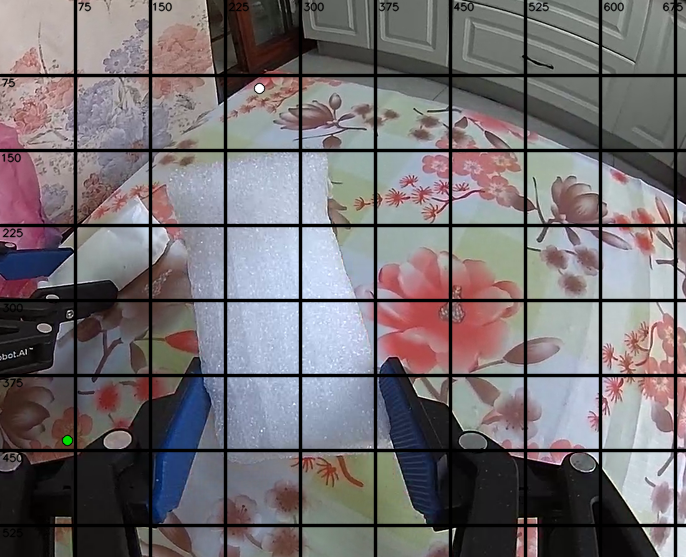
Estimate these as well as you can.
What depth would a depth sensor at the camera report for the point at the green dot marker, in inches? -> about 5.9 inches
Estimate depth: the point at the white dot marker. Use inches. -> about 13.0 inches
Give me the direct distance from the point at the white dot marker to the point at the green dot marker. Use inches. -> about 13.0 inches
